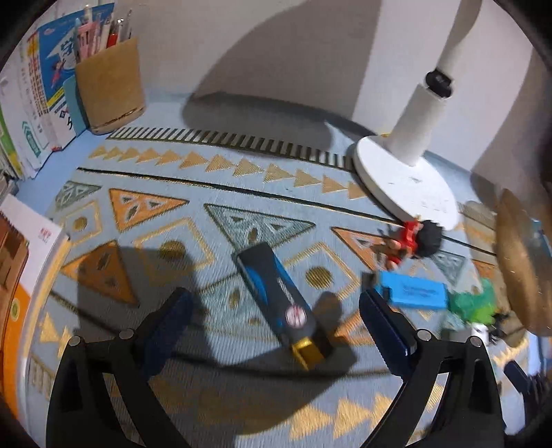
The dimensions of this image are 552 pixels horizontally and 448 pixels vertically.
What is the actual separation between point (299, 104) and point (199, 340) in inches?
11.74

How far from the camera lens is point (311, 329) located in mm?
107

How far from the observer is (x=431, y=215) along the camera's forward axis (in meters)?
0.173

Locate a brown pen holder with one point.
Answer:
(110, 86)

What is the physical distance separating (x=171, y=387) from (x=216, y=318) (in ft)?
0.169

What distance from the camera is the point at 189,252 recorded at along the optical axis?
0.433 feet

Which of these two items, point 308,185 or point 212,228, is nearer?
point 212,228

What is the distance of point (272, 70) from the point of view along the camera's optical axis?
22.3 cm

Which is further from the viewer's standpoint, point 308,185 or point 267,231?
point 308,185

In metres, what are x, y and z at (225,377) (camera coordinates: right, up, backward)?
(-0.026, -0.080, -0.092)

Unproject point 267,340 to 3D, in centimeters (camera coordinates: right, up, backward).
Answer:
(-0.3, -6.3, -10.9)

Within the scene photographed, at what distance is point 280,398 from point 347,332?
0.058 meters

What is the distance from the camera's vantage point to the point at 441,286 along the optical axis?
0.129 m

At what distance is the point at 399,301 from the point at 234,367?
0.373 ft

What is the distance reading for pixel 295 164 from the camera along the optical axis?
20.1cm

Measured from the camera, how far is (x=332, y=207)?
175mm

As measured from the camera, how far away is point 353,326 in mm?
120

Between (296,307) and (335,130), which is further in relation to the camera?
(335,130)
